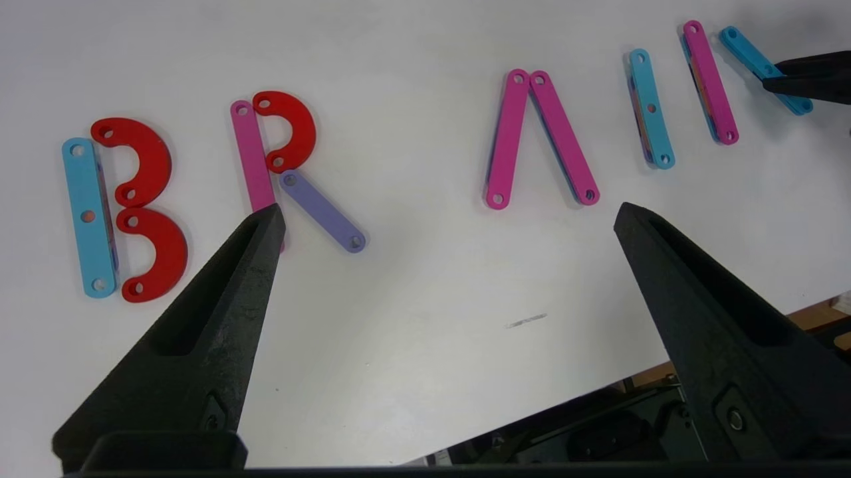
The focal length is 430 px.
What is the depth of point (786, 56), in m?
0.453
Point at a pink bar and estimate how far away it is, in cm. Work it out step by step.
Location: (556, 123)
Edges: (534, 72), (591, 204)
Apparent size = sqrt((591 - 534)^2 + (204 - 72)^2) = 144 px
Actual size ≈ 13.2 cm
Depth = focal length * actual size / apparent size = 430 * 13.2 / 144 = 39.4 cm
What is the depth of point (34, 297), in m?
0.306
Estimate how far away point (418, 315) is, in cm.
34.9
